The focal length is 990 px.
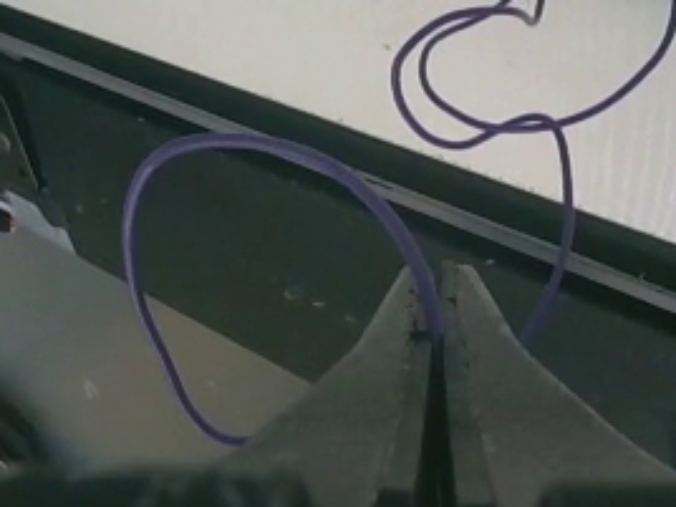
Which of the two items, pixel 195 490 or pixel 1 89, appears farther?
pixel 1 89

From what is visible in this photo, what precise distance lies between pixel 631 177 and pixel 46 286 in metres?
0.464

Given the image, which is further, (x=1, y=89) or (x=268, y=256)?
(x=1, y=89)

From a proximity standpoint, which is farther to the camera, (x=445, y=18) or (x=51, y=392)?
(x=51, y=392)

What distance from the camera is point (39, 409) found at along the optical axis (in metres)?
0.842

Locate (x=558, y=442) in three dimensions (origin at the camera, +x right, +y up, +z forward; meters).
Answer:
(0.018, -0.016, 0.082)

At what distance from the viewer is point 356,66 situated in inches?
13.59

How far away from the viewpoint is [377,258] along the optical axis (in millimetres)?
400

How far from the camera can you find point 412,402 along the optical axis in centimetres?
9.3

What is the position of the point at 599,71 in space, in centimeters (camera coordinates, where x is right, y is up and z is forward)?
(7.6, 5.3, 27.7)

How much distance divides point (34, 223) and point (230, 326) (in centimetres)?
16.5

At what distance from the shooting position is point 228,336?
0.527m

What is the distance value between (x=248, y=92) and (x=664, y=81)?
0.612 feet

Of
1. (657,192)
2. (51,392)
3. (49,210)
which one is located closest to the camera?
(657,192)

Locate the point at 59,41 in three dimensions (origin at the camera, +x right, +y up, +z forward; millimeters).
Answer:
(-131, 101, 476)

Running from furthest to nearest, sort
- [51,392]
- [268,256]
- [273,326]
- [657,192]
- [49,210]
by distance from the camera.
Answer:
[51,392]
[49,210]
[273,326]
[268,256]
[657,192]

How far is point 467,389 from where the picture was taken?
0.316 ft

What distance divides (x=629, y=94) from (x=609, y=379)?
0.391 ft

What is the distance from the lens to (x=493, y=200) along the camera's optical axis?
34.2 centimetres

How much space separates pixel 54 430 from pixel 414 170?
579mm

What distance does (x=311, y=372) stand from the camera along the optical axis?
0.490 meters

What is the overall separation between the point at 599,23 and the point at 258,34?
0.486ft

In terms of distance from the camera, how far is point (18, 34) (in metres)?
0.498
